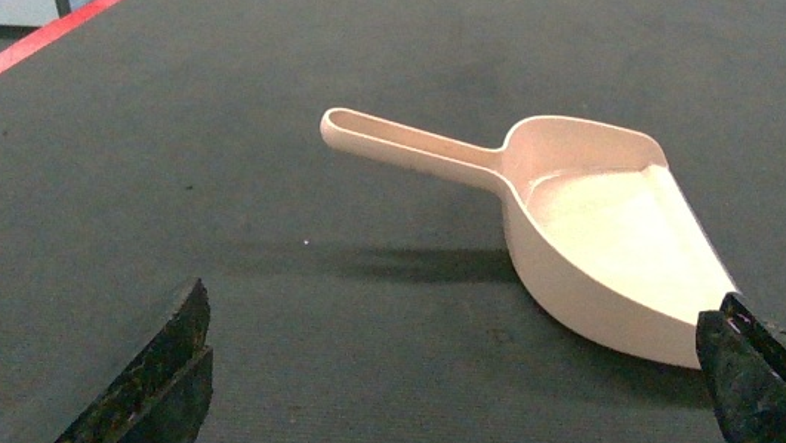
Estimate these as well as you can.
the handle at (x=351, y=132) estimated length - 11.2 centimetres
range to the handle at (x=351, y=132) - 36.7 centimetres
